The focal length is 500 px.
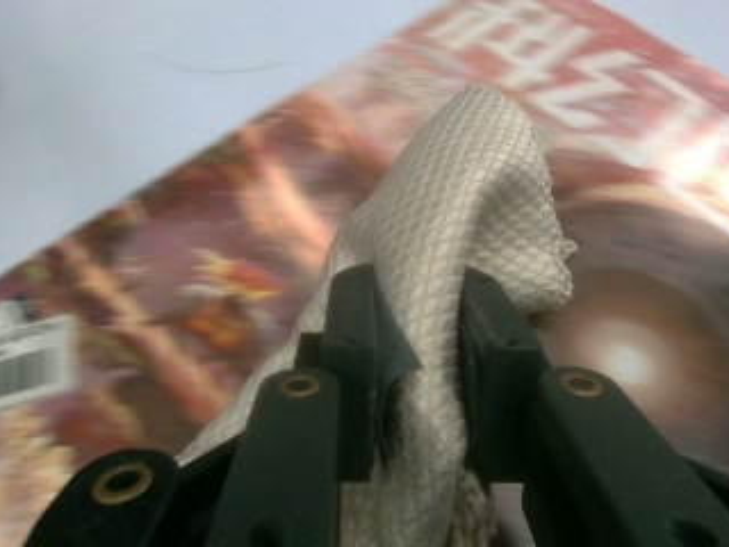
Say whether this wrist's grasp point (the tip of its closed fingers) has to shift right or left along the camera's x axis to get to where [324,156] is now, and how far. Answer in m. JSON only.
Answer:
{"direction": "left", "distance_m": 0.020}

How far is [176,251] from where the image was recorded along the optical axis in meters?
0.13

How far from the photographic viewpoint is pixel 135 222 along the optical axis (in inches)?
5.26

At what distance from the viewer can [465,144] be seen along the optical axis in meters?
0.09

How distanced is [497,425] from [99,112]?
161mm

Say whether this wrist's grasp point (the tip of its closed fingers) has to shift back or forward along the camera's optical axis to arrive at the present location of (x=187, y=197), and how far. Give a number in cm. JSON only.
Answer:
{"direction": "forward", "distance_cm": 2.5}

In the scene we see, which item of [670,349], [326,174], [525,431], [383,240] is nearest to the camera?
[525,431]

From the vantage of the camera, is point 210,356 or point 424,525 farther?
point 210,356

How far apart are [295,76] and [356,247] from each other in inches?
3.82

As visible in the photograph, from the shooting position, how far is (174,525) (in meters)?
0.05

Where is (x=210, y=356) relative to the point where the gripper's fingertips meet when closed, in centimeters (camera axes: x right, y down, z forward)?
(-4.4, 1.3, 0.2)

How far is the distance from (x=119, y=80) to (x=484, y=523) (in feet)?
0.58

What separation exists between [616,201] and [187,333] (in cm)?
11.5

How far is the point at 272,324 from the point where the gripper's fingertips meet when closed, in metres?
0.03

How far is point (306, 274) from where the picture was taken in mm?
124

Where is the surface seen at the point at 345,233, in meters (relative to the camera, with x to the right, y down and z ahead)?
(-0.004, -0.008, 0.102)

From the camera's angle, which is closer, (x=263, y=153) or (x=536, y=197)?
(x=536, y=197)

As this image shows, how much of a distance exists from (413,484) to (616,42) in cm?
15.9

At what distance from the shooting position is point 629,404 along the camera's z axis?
0.06m

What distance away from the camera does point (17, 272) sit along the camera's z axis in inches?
5.01

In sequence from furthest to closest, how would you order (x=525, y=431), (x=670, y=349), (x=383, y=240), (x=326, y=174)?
(x=326, y=174) > (x=670, y=349) > (x=383, y=240) > (x=525, y=431)

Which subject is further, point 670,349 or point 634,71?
point 634,71

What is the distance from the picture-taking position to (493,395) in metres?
0.07

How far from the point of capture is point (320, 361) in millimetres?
76

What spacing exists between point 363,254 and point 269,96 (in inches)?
3.68

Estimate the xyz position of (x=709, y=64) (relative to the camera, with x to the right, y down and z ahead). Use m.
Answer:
(0.114, -0.069, 0.163)

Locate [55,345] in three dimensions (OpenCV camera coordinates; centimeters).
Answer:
(-7.3, 1.7, 11.7)
